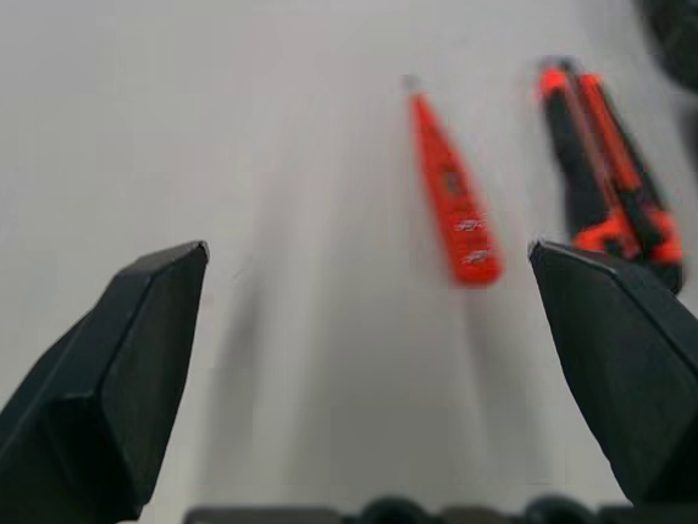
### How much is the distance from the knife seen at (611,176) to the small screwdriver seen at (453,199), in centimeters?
Approx. 6.9 centimeters

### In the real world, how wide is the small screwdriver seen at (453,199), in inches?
Approx. 0.7 inches

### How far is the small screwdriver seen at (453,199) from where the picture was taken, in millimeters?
Approx. 188 millimeters

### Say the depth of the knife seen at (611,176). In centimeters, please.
Approx. 19.7 centimeters

